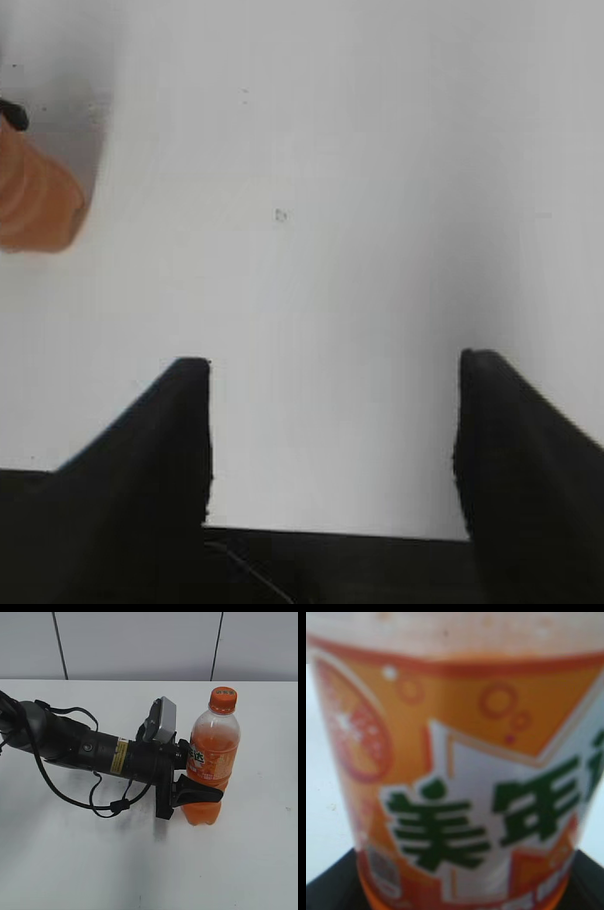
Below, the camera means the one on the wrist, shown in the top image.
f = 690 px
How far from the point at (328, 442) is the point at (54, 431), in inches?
It's about 6.4 inches.
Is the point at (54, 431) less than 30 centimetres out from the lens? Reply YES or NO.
NO
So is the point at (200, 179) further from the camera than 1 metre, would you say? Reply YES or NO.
NO
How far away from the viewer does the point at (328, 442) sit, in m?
Somewhere near 0.417 metres.
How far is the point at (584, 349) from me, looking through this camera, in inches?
Roughly 16.5 inches from the viewpoint.
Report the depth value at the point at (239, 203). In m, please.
Close to 0.448 metres.
